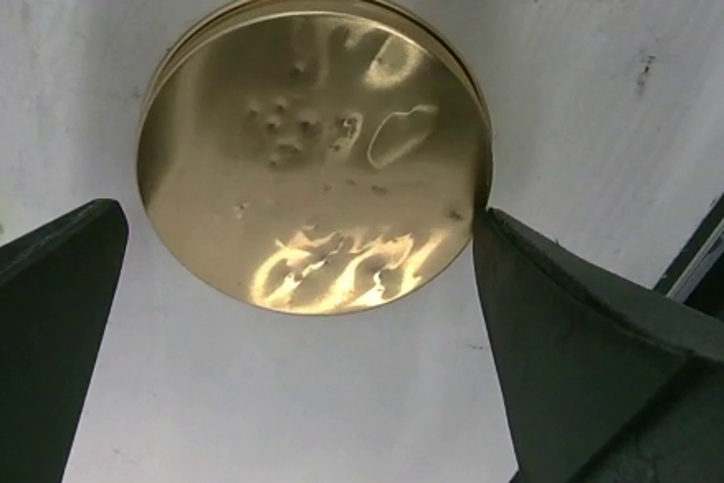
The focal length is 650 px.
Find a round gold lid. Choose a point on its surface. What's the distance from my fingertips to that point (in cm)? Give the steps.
Where the fingertips would meet: at (297, 221), depth ≈ 14.9 cm
Round gold lid: at (316, 139), depth ≈ 13.3 cm
Forward = object depth − fingertip depth = 13.3 − 14.9 = -1.6 cm
Right of the fingertips ≈ 0.4 cm
Down from the fingertips ≈ -1.8 cm
Total distance = √(forward² + right² + down²) = √((-1.6)² + 0.4² + (-1.8)²) = 2.4 cm
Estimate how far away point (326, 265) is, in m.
0.15
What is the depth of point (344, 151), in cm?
13.4
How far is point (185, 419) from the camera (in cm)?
20.6
